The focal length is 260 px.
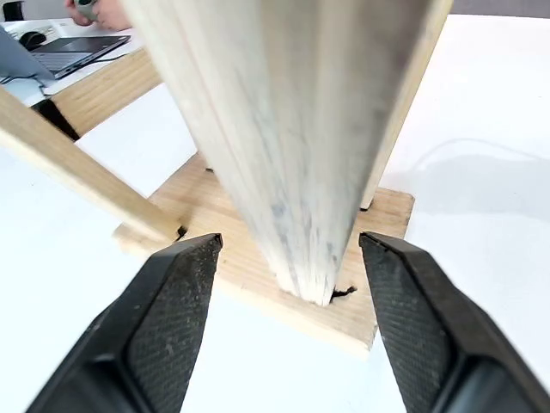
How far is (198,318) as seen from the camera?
8.0cm

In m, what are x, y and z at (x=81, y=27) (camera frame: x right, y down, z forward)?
(-0.637, -0.615, 0.810)

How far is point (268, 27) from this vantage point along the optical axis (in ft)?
0.127

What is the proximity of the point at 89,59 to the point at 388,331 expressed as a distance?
82.9 centimetres

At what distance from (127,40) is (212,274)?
83.3 centimetres

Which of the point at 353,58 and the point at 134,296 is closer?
the point at 353,58

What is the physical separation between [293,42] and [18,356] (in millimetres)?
297

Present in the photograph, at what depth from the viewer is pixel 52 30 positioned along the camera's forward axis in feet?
2.755

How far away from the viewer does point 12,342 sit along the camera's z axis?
0.209 meters

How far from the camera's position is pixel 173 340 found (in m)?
0.064

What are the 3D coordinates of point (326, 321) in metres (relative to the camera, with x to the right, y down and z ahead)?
(0.026, 0.059, 0.158)

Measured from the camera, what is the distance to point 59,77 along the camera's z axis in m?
0.573

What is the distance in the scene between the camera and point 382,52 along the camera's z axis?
3.6 centimetres

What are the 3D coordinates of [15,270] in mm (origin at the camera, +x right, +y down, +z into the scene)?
(-264, 46, 255)

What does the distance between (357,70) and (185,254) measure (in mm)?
61

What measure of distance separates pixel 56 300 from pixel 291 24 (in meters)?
0.293

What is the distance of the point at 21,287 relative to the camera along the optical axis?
9.51 inches

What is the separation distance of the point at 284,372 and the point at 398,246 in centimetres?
13.0

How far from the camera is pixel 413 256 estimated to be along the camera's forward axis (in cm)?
6.9
